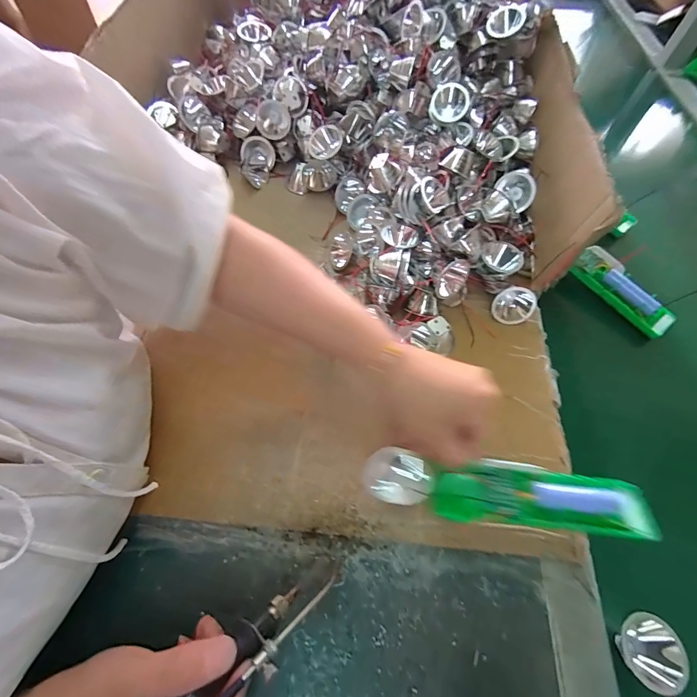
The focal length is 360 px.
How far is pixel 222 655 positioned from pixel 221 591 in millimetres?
79

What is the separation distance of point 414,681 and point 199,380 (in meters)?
0.287

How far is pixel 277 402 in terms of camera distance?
344 mm

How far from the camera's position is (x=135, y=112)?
22.2 cm

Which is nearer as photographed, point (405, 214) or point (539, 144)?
point (405, 214)

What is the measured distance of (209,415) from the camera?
33.0cm

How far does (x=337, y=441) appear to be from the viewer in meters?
0.334

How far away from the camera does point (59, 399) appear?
217 mm

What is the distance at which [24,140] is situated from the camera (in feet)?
0.584

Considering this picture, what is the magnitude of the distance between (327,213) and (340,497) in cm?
33.3

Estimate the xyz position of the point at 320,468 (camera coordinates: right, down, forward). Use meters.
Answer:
(-0.025, 0.107, 0.322)

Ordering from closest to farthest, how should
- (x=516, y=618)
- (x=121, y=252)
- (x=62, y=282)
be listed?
1. (x=62, y=282)
2. (x=121, y=252)
3. (x=516, y=618)

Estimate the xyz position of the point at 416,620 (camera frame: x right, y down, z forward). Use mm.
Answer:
(51, 204, 273)

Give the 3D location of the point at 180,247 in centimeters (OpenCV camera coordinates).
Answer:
(-11.8, -7.1, 25.5)

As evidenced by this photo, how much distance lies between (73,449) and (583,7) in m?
1.373

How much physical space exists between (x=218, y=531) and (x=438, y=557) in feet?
0.589

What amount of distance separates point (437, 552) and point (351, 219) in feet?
1.196

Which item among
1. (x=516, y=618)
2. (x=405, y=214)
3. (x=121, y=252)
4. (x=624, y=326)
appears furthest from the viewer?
(x=624, y=326)

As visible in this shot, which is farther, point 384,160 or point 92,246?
point 384,160

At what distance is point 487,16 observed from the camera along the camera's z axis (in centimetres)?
44.5

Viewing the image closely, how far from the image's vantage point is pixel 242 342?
349 millimetres

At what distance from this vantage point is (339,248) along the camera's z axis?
0.413 meters

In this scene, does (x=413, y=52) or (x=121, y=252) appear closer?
(x=121, y=252)
